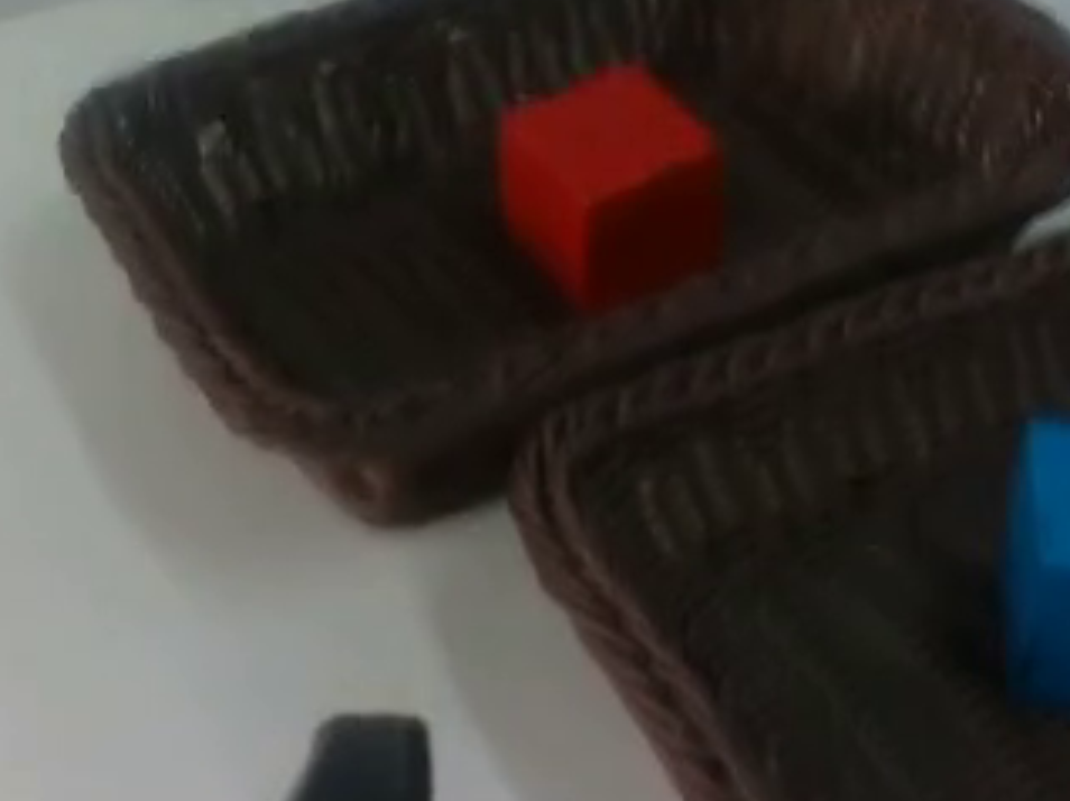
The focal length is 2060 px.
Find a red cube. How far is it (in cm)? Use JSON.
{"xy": [603, 166], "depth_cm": 60.1}
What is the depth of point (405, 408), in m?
0.525
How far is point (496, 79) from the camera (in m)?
0.695
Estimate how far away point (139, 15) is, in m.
0.808
